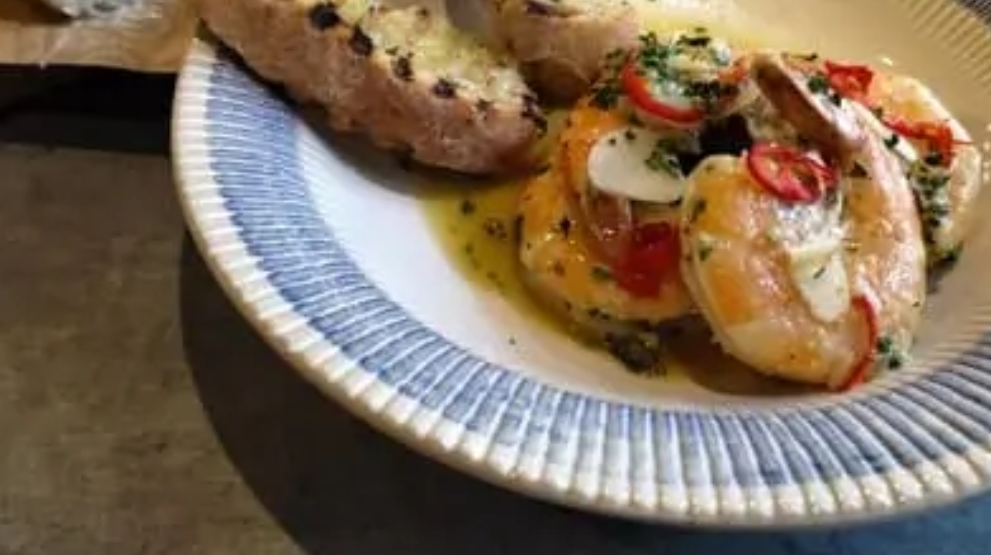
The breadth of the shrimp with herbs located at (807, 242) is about 0.058 meters.
